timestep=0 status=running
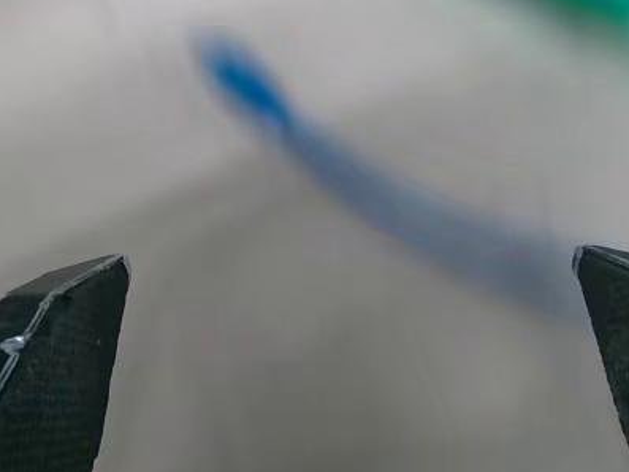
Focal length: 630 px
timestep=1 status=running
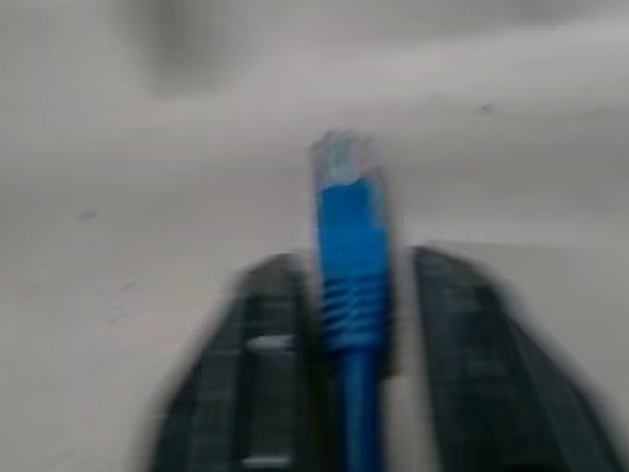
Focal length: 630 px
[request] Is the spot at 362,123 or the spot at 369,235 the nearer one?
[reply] the spot at 369,235
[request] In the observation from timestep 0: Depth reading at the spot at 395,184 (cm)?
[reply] 15.2 cm
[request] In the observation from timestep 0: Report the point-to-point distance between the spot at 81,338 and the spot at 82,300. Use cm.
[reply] 0.5 cm
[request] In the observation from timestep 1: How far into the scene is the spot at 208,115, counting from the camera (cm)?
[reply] 12.1 cm
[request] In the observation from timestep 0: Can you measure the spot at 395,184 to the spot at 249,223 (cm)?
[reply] 3.7 cm
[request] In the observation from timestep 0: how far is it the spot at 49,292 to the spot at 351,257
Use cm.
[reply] 7.1 cm
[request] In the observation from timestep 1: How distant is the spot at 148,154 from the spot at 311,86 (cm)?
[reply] 3.5 cm
